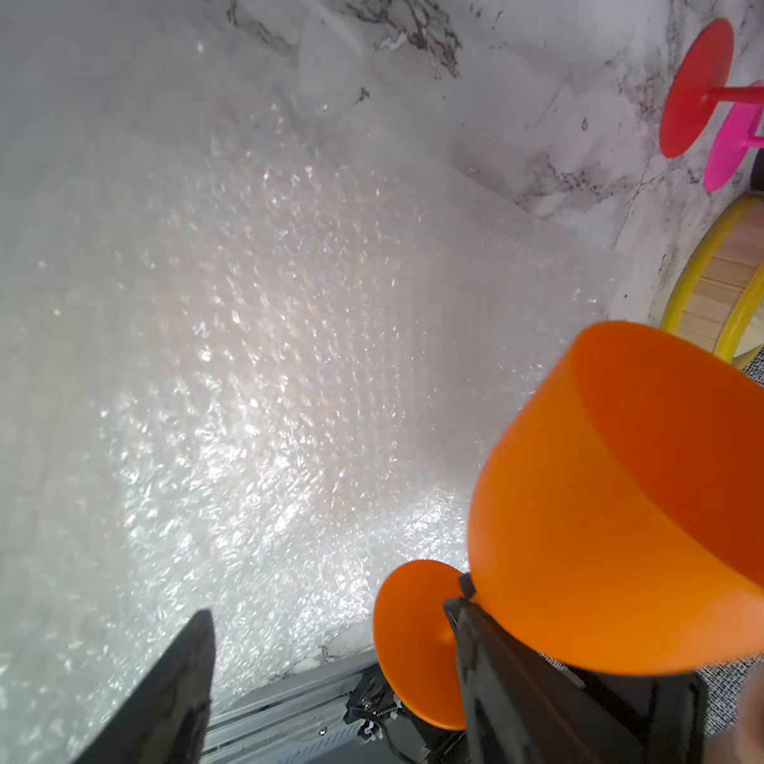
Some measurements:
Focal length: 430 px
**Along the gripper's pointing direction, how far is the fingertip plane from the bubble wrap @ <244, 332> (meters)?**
~0.110 m.

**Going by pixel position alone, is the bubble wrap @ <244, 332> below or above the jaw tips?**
Above.

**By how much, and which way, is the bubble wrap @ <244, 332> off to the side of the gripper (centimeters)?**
3.5 cm left.

